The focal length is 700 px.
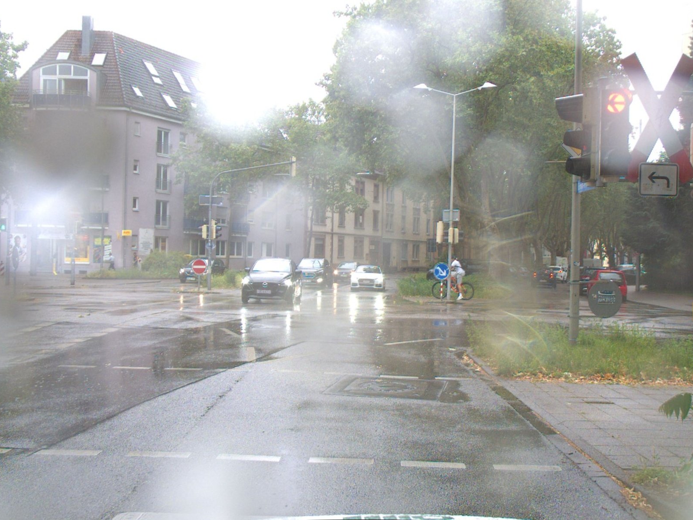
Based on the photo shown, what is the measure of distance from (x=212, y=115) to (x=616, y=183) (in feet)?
161

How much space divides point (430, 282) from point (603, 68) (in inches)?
1058

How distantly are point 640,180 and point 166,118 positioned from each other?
53.0 metres

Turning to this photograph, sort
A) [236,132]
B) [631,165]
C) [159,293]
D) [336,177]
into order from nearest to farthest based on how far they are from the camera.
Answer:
[631,165], [159,293], [236,132], [336,177]

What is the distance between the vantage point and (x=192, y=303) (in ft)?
98.0

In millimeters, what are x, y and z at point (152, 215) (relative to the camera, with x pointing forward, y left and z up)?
(55393, 15302, 3351)

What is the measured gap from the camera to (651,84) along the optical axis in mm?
6927

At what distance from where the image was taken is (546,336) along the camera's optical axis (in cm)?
1160

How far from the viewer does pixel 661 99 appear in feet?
22.8

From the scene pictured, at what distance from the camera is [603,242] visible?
722cm

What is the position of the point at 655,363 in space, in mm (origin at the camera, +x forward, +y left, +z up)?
(9713, -4326, -1377)

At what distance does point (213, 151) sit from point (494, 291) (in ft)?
92.2

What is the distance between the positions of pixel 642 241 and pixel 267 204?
1453 inches

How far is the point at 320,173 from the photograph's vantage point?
2492 inches

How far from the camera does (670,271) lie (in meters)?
45.7

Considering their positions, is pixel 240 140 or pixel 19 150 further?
pixel 240 140

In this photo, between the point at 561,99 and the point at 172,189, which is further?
the point at 172,189

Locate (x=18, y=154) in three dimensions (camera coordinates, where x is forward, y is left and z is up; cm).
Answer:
(3739, 1737, 531)

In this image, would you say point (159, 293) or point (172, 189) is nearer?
point (159, 293)

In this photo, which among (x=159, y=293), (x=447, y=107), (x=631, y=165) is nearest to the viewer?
(x=631, y=165)

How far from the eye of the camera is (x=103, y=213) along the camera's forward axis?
148 feet

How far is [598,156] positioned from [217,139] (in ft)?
157

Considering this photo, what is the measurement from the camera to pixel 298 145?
6439 centimetres
